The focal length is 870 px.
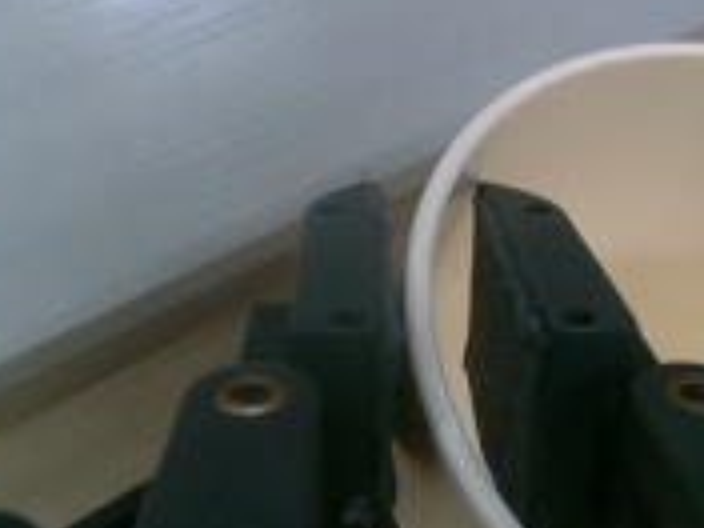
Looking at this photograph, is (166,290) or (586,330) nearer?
(586,330)

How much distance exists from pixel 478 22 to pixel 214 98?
0.07 metres

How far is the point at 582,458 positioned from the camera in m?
0.08

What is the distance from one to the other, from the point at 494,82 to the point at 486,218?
118mm

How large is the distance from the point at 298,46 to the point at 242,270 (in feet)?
0.20

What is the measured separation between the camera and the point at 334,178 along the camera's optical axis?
18.9 cm

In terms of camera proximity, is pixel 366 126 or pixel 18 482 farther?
pixel 366 126

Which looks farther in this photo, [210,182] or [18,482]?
[210,182]

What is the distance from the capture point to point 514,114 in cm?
12.9

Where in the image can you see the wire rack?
[98,66]

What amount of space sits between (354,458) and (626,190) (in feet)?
0.34

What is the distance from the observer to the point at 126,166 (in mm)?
185

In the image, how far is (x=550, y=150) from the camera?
0.485 feet

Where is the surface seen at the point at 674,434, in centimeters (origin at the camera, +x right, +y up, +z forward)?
(2.4, -1.3, 6.7)

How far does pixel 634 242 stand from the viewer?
0.17 meters

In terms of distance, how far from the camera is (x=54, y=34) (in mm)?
204

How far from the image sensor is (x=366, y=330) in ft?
0.26

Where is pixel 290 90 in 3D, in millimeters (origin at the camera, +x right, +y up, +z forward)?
(-15, 41, 202)
